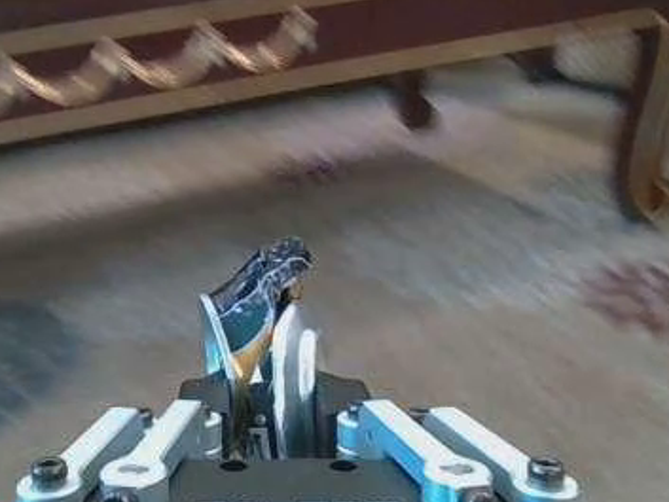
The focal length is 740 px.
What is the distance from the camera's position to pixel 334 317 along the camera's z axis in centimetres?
99.2

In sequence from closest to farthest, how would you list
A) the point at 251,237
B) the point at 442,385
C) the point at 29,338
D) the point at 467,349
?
the point at 442,385
the point at 467,349
the point at 29,338
the point at 251,237

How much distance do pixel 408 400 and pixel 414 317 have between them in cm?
18.3

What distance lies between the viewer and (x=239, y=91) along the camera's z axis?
85.2 cm

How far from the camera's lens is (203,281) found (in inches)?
43.92

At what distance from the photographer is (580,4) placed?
0.99m

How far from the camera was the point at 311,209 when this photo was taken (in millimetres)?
1371

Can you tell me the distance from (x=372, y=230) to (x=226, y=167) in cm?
51.5

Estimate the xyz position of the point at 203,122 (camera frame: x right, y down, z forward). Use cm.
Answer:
(-37.3, -36.6, 206.9)

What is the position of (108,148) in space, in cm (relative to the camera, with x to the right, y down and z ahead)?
(-59.5, -27.0, 189.3)

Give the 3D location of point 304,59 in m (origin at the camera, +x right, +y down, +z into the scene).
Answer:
(-0.037, -0.225, 0.869)

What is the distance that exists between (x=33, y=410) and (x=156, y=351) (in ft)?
0.56

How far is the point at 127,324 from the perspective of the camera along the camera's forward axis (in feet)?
3.29

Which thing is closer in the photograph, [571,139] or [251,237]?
[251,237]

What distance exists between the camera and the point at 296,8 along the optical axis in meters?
0.84

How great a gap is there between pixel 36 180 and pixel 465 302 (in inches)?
44.02

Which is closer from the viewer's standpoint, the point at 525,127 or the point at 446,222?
the point at 446,222

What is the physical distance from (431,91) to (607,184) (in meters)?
0.88

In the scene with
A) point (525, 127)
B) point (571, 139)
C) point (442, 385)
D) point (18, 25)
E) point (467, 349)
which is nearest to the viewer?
point (18, 25)

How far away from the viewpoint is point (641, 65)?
1.11m

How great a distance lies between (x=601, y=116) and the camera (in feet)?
5.83

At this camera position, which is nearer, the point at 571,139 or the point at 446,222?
the point at 446,222

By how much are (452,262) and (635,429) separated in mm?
415
